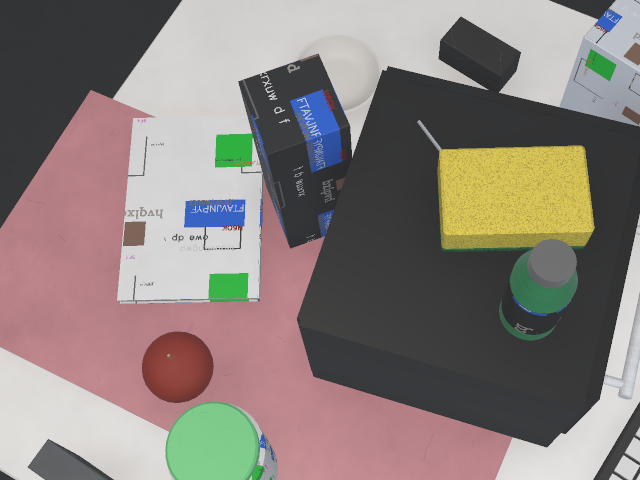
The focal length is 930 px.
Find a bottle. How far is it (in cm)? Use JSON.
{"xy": [539, 290], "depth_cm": 62.0}
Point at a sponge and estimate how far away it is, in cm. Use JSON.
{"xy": [513, 198], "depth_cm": 70.6}
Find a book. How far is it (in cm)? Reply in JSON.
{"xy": [192, 212], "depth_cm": 92.8}
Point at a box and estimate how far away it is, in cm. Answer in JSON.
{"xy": [299, 144], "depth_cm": 73.6}
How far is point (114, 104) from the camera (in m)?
0.99
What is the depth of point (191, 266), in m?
0.91
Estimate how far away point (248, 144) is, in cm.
95.3
